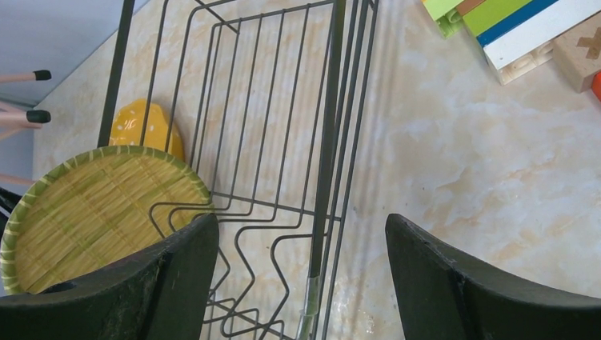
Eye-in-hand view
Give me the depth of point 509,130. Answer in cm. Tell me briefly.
The distance from the camera to point 509,130 is 24 cm.

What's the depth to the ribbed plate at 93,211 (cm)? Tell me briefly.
The estimated depth of the ribbed plate at 93,211 from the camera is 31 cm.

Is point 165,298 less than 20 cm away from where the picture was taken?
yes

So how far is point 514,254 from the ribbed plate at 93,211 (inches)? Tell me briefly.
Between point 514,254 and the ribbed plate at 93,211, the distance is 13 in.

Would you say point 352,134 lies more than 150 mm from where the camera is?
yes

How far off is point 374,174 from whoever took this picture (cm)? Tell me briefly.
The z-distance from the camera to point 374,174 is 29 cm.

